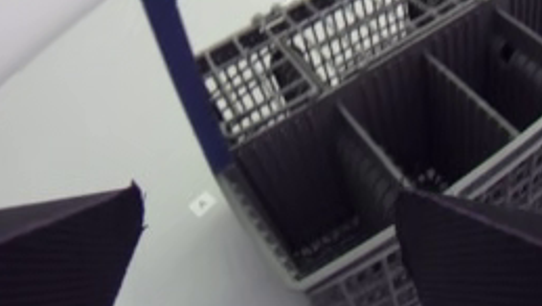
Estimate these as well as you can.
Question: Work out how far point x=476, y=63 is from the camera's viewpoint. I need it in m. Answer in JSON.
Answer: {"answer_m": 0.239}

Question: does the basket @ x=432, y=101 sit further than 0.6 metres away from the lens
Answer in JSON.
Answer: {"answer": false}

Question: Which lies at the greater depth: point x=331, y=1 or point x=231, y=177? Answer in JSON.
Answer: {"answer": "point x=331, y=1"}

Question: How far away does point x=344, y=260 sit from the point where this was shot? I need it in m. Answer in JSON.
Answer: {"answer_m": 0.179}

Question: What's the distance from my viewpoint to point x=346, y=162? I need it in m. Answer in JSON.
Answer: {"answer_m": 0.234}

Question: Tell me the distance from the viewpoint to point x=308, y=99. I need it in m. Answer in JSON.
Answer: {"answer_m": 0.218}

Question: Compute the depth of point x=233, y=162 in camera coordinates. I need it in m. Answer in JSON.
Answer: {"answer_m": 0.208}

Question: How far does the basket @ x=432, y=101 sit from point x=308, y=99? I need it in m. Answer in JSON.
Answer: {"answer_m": 0.070}

